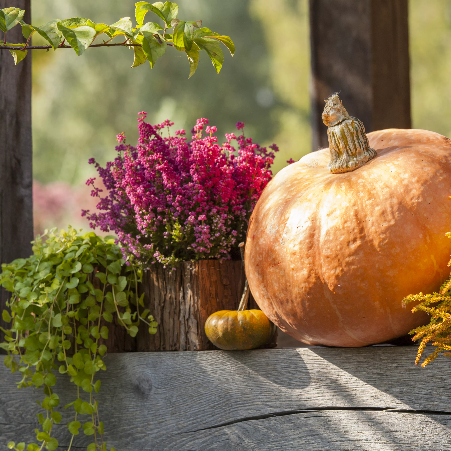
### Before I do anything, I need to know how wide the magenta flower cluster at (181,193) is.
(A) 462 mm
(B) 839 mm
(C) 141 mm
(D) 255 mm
D

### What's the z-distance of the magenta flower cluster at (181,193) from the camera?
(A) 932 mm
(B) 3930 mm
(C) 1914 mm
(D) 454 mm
A

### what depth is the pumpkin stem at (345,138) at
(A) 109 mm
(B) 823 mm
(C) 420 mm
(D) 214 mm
B

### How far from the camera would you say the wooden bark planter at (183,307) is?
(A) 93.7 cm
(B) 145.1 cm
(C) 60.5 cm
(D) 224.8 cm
A

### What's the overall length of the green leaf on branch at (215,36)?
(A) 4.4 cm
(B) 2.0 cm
A

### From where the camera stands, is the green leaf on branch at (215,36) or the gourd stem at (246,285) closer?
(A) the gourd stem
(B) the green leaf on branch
B

